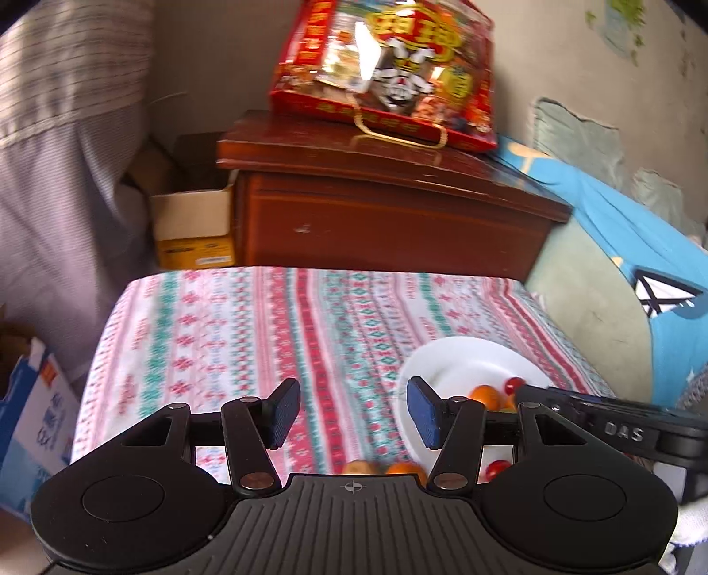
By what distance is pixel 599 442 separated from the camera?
0.206ft

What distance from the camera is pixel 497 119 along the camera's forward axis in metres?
0.683

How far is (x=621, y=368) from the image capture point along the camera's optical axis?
1.107 ft

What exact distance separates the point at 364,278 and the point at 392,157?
148 mm

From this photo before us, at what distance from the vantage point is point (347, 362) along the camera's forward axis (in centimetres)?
31.3

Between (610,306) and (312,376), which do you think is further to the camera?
(610,306)

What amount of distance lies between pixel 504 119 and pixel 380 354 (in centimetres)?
72.6

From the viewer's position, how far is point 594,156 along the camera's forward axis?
0.628 meters

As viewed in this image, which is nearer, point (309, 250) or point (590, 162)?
point (309, 250)

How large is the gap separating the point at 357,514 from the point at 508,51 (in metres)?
0.944

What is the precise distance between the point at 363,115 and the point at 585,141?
59.1 centimetres

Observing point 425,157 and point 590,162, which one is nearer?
point 425,157

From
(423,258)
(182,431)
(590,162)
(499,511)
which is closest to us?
(499,511)

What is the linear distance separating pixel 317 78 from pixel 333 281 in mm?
331

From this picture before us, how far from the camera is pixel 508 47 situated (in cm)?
57.5

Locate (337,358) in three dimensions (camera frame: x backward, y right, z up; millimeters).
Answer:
(-315, -17, -51)

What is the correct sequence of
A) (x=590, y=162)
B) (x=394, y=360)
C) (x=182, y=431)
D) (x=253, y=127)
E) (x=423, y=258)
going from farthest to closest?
(x=590, y=162), (x=423, y=258), (x=253, y=127), (x=394, y=360), (x=182, y=431)

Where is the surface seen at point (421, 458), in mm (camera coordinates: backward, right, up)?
(-231, 51, -116)

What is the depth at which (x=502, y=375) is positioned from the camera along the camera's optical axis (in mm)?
336

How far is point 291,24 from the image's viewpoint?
0.498 meters

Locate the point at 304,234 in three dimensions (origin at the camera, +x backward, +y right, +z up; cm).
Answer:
(-36.7, -5.8, 8.1)

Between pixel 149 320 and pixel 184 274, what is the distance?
0.072m

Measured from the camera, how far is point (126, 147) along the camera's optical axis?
34.9 centimetres
